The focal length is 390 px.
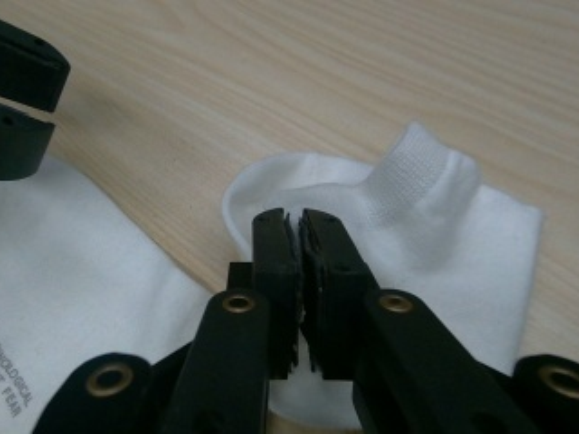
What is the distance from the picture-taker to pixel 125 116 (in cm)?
17.3

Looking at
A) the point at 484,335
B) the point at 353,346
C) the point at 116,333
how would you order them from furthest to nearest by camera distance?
the point at 116,333
the point at 484,335
the point at 353,346

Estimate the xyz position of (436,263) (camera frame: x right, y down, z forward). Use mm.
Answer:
(38, 12, 105)

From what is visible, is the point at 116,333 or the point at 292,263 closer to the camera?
the point at 292,263

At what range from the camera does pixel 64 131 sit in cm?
16.9

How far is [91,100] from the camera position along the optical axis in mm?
177

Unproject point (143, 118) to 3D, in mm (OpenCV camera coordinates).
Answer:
(-66, -45, 172)

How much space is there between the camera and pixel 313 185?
0.422 feet

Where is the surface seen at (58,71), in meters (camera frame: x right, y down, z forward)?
(-0.078, -0.049, 0.126)

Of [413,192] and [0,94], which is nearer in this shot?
[413,192]

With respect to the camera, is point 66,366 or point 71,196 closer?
point 66,366

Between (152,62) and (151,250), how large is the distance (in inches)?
4.11

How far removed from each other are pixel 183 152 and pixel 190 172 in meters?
0.01

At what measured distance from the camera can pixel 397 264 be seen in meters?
0.10

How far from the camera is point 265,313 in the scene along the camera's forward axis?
2.66 inches

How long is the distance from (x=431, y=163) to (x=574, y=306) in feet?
0.26

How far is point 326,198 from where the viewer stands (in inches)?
4.53

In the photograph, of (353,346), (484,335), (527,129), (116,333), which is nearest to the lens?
(353,346)

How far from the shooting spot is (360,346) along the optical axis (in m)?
0.07

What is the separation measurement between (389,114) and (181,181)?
0.09 metres

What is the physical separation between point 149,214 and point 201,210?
0.068ft

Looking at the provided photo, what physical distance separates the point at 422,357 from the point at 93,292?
0.11 m

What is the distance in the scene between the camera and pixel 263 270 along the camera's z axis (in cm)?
7.6
